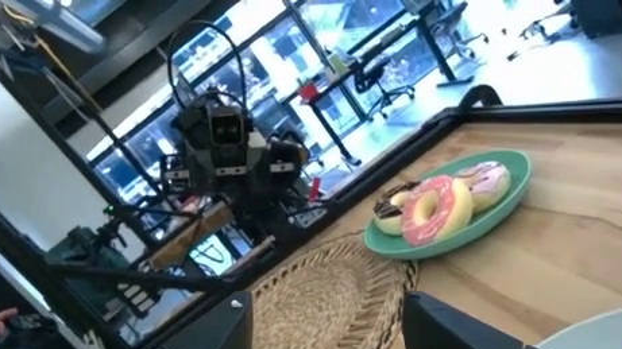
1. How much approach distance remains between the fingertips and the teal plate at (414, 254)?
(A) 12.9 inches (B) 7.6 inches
A
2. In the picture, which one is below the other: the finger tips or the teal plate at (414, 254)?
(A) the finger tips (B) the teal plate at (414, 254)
A
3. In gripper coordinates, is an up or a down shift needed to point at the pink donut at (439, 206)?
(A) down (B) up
A
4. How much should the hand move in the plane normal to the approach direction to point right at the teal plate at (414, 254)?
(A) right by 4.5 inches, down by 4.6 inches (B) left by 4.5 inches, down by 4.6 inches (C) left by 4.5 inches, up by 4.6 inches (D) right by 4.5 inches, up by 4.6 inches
A
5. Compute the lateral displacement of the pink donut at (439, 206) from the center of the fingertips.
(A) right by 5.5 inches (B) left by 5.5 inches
A
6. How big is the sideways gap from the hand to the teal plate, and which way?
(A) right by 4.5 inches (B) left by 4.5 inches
A
